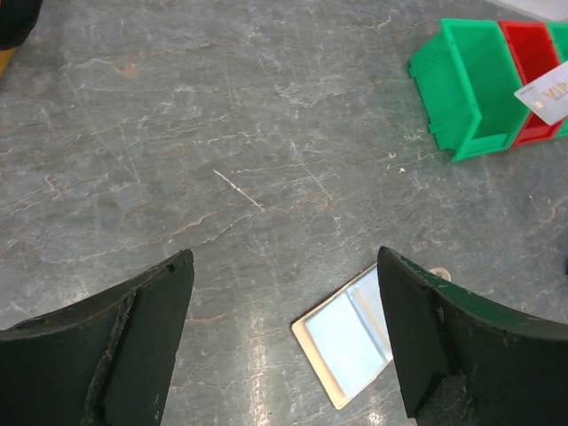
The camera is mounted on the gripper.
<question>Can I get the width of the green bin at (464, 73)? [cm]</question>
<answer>13.3 cm</answer>
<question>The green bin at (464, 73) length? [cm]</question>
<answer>19.4 cm</answer>
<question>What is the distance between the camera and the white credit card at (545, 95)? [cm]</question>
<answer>39.1 cm</answer>
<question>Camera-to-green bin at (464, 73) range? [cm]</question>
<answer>44.2 cm</answer>
